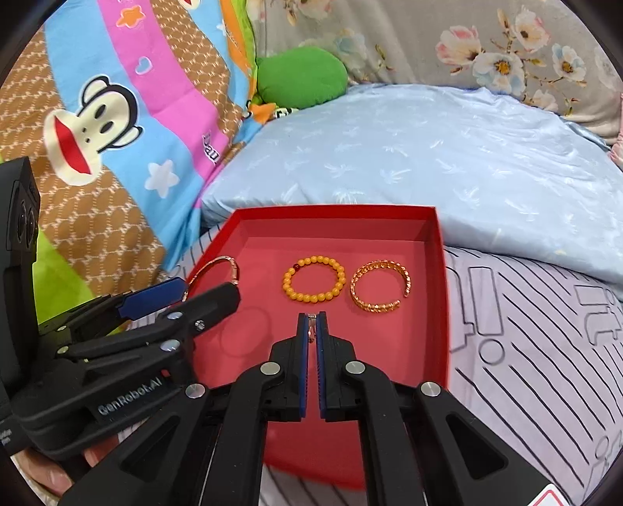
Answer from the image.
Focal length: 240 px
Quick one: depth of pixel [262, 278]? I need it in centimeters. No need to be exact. 27 centimeters
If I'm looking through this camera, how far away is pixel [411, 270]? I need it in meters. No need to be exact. 0.23 meters
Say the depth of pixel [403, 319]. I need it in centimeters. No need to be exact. 20 centimeters
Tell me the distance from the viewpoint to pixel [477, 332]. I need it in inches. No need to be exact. 7 inches
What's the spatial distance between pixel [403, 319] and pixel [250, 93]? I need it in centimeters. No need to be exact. 69 centimeters
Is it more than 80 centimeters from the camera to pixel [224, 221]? no
